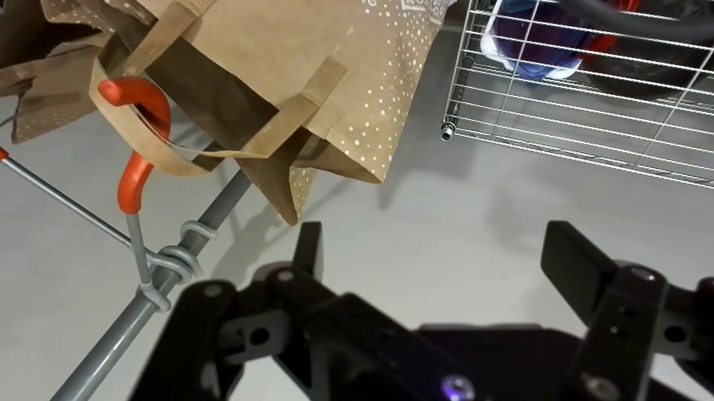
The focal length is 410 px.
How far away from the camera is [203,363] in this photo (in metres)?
0.084

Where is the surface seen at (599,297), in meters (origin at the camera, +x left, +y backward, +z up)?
(-0.074, -0.126, -0.030)

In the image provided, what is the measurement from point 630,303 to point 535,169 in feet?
2.851

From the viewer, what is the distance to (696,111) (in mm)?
840

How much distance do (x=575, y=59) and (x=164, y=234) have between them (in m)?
0.833

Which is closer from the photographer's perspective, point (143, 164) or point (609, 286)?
point (609, 286)

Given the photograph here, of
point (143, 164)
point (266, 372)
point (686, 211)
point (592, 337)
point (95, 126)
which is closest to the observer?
point (592, 337)

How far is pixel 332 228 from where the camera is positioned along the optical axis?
766 millimetres

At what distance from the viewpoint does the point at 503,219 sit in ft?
2.571

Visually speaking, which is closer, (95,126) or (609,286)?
(609,286)

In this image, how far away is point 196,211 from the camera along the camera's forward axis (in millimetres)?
788

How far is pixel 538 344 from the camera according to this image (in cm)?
9.2

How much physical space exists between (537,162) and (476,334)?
908mm

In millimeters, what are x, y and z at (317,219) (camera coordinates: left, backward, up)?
(81, -782, -34)

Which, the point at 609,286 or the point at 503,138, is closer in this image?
the point at 609,286

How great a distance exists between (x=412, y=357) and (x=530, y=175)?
2.907ft

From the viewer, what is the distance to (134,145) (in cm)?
28.8

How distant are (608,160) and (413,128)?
42.7 cm

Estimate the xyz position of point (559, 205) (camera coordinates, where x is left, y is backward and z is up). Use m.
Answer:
(-0.396, -0.811, -0.008)

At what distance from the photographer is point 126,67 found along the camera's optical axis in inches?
9.68

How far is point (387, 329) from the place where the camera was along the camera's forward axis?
8.7cm

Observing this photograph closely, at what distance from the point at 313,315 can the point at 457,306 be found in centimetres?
58.9

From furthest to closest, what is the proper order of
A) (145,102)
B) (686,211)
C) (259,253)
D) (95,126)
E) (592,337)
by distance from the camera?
1. (95,126)
2. (686,211)
3. (259,253)
4. (145,102)
5. (592,337)
